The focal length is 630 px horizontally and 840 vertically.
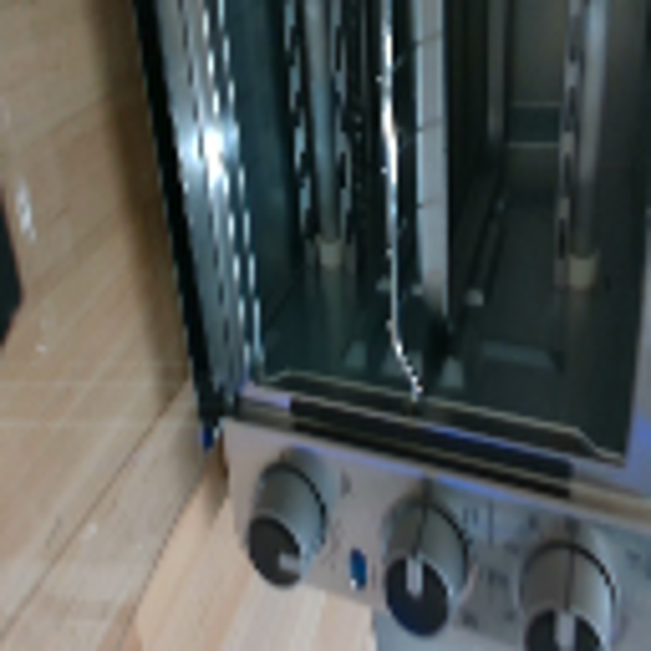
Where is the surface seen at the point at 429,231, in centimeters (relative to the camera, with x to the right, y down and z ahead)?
(4.4, -2.9, 26.5)

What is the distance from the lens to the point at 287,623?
442 mm

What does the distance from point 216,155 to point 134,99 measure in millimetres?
36

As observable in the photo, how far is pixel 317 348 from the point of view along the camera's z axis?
0.303m

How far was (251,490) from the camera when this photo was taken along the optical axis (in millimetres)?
304

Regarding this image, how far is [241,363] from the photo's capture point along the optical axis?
0.945 feet

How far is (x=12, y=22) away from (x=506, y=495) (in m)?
0.213

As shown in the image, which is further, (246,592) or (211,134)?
(246,592)

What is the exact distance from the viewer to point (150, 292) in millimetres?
252

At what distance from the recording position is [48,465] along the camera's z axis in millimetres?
209

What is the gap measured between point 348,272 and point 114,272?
147 millimetres

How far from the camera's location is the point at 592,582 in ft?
0.794

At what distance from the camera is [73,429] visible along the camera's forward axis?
0.717ft

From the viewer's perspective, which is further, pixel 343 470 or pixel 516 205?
pixel 516 205

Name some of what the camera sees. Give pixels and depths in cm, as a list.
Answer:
- oven (434, 282): 27.5 cm

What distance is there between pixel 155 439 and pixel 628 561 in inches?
7.62

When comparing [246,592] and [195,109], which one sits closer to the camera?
[195,109]

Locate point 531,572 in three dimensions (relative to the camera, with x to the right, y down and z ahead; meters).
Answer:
(0.082, 0.074, 0.253)
